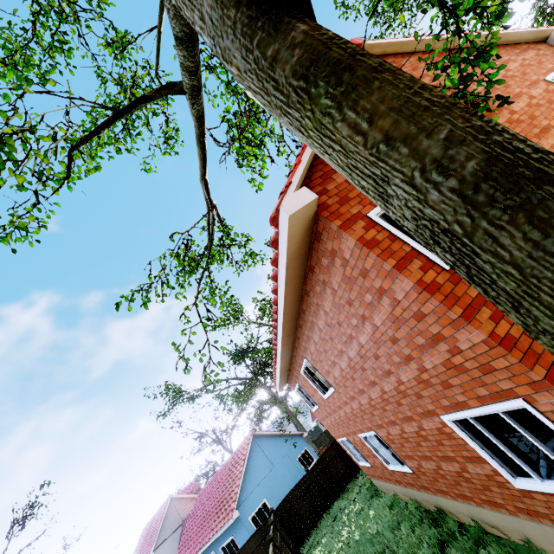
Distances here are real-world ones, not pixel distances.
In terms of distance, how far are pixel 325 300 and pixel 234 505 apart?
19951 mm

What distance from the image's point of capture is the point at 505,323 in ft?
11.2

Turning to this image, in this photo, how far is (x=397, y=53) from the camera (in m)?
7.65

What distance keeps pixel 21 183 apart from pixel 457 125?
7.13m

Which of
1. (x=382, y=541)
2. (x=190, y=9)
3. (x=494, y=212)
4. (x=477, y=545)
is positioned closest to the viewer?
(x=494, y=212)

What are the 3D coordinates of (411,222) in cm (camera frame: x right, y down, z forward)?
(66, -27, 135)

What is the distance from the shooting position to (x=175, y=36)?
3.31m

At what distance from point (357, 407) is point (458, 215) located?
8590mm

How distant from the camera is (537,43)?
8.12m

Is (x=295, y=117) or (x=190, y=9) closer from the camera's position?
(x=295, y=117)

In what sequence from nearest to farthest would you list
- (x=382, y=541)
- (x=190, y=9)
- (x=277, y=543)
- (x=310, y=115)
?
(x=310, y=115) → (x=190, y=9) → (x=382, y=541) → (x=277, y=543)

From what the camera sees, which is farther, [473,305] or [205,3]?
[473,305]

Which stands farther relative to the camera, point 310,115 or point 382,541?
point 382,541

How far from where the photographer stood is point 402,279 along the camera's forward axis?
3.81 m

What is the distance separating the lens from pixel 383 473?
10.6 metres

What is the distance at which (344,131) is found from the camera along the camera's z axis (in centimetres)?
134

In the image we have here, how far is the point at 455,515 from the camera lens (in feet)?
24.3

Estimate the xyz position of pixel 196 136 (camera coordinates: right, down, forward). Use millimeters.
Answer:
(-1781, -3128, 6160)

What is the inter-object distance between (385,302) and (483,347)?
53.7 inches

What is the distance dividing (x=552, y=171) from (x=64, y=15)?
12056mm

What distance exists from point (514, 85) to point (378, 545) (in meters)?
14.0

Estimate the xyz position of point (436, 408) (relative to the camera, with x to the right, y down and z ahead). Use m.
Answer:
(2.91, 2.39, 5.05)

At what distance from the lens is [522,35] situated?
7.96 metres
